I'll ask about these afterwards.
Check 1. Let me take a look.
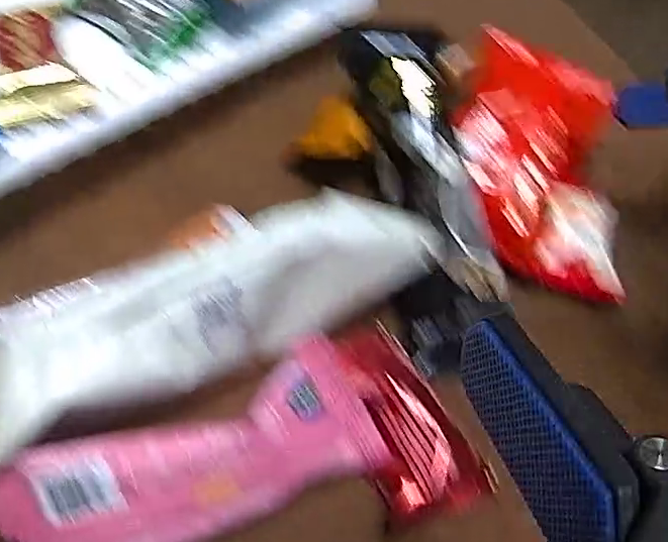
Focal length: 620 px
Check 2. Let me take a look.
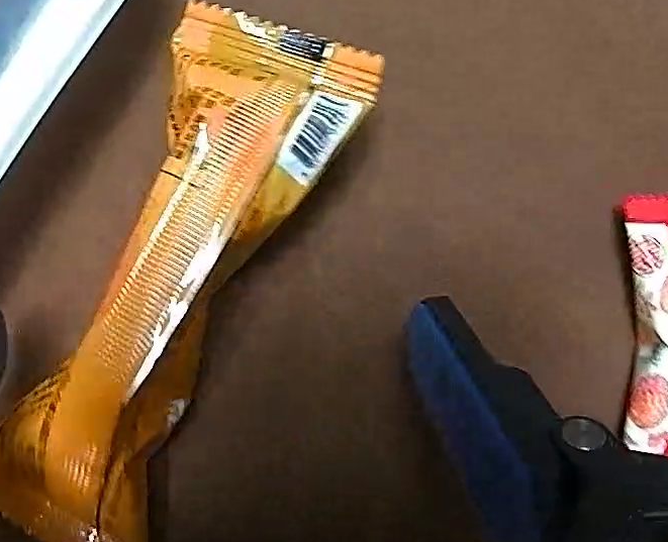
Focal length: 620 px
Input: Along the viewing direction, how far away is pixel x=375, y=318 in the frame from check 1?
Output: 25.8 cm
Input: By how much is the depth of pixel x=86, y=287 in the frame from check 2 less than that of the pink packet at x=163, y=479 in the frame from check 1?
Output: 4.3 cm
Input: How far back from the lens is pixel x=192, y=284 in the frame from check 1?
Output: 20.6 cm
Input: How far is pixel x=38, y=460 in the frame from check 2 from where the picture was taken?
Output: 11.2 cm
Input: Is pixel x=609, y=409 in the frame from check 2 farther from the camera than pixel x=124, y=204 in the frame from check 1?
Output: nope
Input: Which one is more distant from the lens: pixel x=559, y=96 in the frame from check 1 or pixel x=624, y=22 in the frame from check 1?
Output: pixel x=624, y=22 in the frame from check 1
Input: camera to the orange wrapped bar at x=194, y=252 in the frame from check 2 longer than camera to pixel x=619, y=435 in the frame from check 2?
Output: nope
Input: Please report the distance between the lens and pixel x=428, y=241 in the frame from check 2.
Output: 16.3 cm
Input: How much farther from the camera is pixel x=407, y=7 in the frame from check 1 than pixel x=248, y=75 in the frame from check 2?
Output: 28.1 cm
